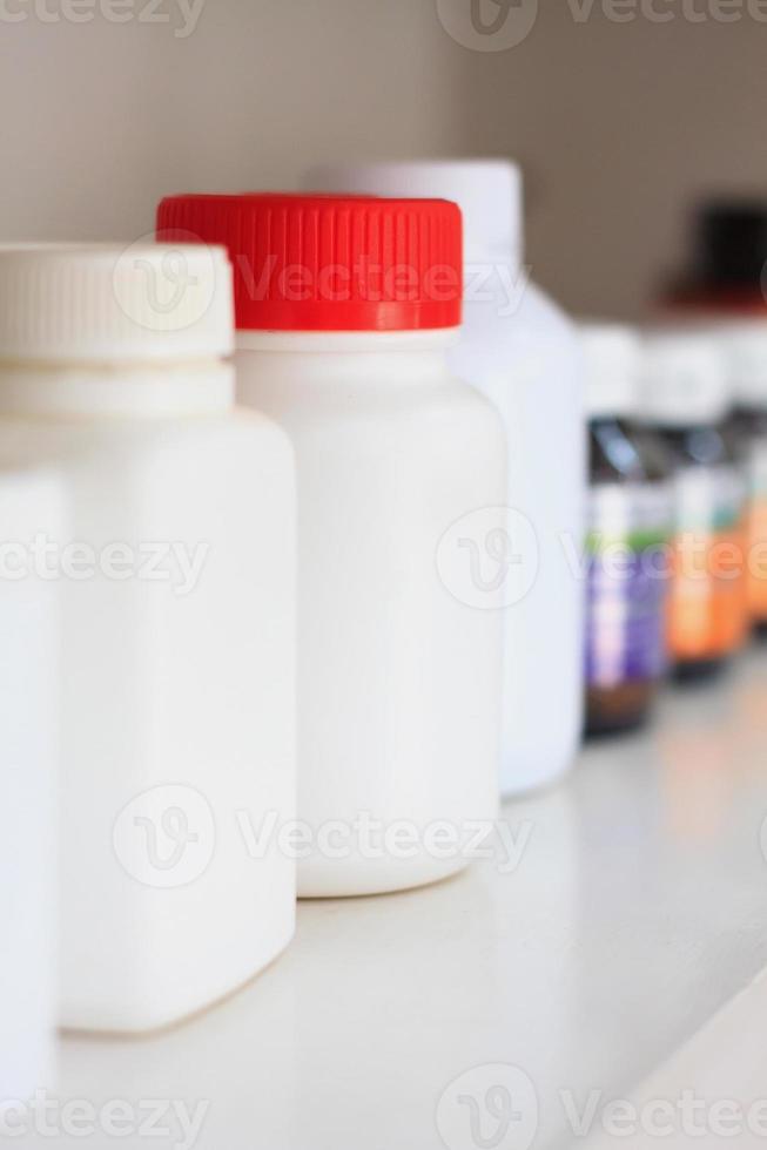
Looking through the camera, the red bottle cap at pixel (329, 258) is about 15.7 inches away.
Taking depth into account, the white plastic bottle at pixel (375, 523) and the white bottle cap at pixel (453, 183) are 3.4 inches apart.
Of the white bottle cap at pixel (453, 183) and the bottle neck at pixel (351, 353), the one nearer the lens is the bottle neck.
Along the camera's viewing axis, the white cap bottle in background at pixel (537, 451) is 18.3 inches out.
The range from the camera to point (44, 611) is 13.8 inches.
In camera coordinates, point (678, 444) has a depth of 21.9 inches.
